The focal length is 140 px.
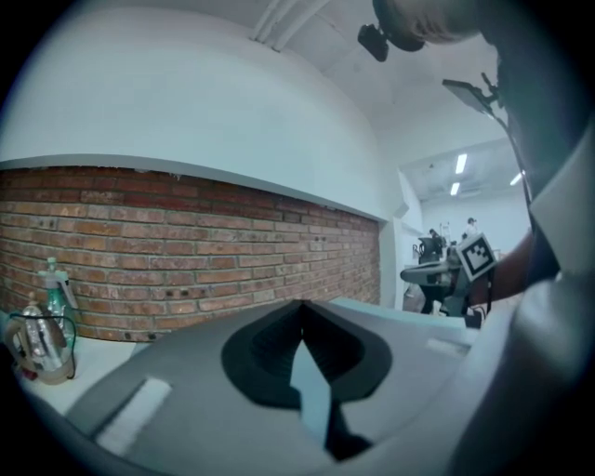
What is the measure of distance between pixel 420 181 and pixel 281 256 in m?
4.63

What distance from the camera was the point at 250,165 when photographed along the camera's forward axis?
0.50 meters

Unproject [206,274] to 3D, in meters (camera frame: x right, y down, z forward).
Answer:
(-0.351, 0.159, 0.482)

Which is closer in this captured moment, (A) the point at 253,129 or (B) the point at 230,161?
(B) the point at 230,161

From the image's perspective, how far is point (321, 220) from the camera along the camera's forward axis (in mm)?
920

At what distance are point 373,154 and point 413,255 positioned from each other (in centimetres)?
314.9

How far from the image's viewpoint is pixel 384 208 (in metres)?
1.42

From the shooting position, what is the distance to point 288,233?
746 millimetres

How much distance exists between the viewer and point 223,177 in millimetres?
478

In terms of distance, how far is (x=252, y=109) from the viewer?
1.661 feet

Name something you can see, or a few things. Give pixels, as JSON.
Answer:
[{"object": "vessel", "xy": [36, 349]}, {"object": "bottle", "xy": [54, 284]}]

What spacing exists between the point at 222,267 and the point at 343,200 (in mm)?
778

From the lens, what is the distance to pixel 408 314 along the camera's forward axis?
53.4 centimetres

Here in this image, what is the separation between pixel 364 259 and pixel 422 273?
45.59 inches

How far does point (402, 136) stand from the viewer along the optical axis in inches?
53.26

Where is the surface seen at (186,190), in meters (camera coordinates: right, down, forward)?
(-0.435, -0.173, 0.456)

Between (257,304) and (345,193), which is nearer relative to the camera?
(257,304)

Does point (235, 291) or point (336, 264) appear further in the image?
point (336, 264)
